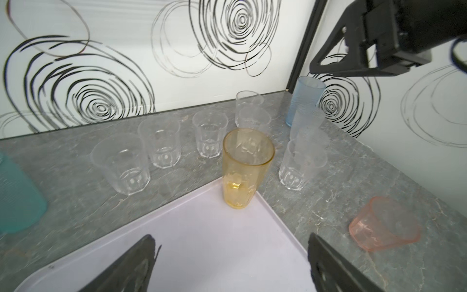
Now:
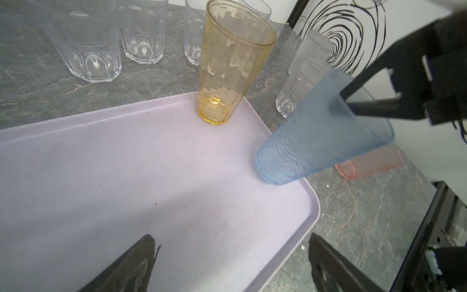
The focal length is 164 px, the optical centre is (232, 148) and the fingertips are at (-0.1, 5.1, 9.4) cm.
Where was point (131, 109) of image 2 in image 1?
[157, 213]
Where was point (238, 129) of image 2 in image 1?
[253, 213]
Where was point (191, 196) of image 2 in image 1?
out of view
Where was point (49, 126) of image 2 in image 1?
[100, 242]
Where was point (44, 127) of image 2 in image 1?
[97, 243]
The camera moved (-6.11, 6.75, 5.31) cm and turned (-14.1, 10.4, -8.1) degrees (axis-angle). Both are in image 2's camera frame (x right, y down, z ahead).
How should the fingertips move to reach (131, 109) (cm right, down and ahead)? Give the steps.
In image 1: (157, 213)
Lens distortion: small, but non-square pixels can throw off triangulation
Estimated depth ≈ 23.3 cm
Right of the camera ≈ -14.4 cm
Down from the camera ≈ -5.2 cm
From the fingertips = (right, down, depth) − fingertips = (-14.4, -5.2, 23.3) − (-0.1, 5.1, 9.4) = (-14.3, -10.3, 13.9) cm
Between the fingers? no
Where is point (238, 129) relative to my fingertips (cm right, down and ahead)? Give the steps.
In image 1: (253, 213)
Lens distortion: small, but non-square pixels can throw off triangulation
Estimated depth ≈ 29.4 cm
Right of the camera ≈ 1.1 cm
Down from the camera ≈ -3.1 cm
From the fingertips = (right, down, depth) − fingertips = (1.1, -3.1, 29.4) − (-0.1, 5.1, 9.4) = (1.2, -8.2, 20.0) cm
Between the fingers? no
